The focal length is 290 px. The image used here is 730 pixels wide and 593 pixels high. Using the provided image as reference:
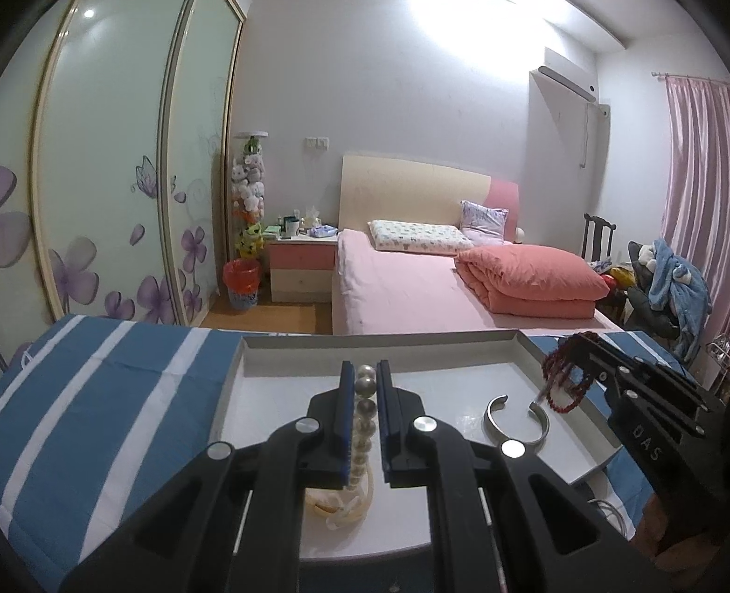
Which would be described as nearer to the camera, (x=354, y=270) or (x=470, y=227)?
(x=354, y=270)

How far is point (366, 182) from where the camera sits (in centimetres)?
192.6

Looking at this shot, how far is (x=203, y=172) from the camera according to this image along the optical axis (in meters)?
1.471

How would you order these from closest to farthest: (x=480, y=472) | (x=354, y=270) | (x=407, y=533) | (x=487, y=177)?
(x=480, y=472), (x=407, y=533), (x=354, y=270), (x=487, y=177)

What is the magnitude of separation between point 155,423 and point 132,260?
1103mm

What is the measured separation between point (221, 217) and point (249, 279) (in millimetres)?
598

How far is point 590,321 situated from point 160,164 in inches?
87.99

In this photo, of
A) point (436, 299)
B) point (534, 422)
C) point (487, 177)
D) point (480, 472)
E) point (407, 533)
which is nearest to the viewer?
point (480, 472)

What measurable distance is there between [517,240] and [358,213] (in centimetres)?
136.9

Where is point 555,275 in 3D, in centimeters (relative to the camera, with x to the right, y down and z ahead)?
(82.3, -9.4, 104.1)

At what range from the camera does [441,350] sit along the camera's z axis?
305 millimetres

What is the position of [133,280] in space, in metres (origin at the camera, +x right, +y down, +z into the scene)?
(-0.977, -0.069, 0.917)

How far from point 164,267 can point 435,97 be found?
2.138 metres

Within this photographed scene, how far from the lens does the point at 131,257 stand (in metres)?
0.892

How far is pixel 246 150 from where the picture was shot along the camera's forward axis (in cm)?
163.0

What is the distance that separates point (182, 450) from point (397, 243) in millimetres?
1624

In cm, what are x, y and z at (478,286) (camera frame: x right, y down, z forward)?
(52.8, -4.8, 126.5)

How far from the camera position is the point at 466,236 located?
6.364 feet

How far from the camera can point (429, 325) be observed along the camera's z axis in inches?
39.33

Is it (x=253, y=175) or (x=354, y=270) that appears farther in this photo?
(x=253, y=175)

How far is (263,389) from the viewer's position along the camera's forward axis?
243mm

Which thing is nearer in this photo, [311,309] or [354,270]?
[354,270]

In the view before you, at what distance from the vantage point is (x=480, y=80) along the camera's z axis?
1.687 metres
